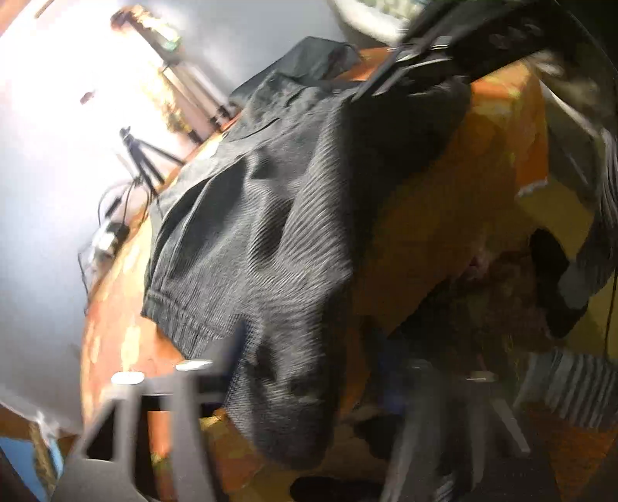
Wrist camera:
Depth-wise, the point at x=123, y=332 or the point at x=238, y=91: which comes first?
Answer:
The point at x=123, y=332
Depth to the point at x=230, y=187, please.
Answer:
Roughly 22.6 cm
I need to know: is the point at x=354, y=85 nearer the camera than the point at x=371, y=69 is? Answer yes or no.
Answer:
Yes
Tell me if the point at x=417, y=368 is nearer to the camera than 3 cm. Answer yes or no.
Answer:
No
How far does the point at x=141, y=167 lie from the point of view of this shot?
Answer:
Roughly 42.1 cm
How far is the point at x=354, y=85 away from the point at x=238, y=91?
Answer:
Roughly 32.3 cm
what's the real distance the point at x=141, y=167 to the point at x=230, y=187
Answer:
Roughly 38.2 cm
